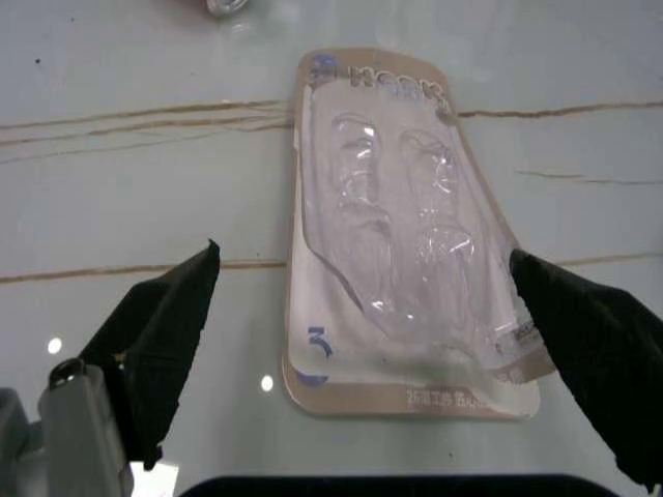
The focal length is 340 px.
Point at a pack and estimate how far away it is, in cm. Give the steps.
Pixel: (400, 227)
Opposite edges: (417, 416), (426, 64)
Apparent span = sqrt((426 - 417)^2 + (416 - 64)^2) = 352 px
Real span ≈ 19.4 cm
Depth = focal length * real span / apparent span = 340 * 19.4 / 352 = 18.7 cm
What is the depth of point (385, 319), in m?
0.145
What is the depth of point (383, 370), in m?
0.134
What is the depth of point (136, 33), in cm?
22.7
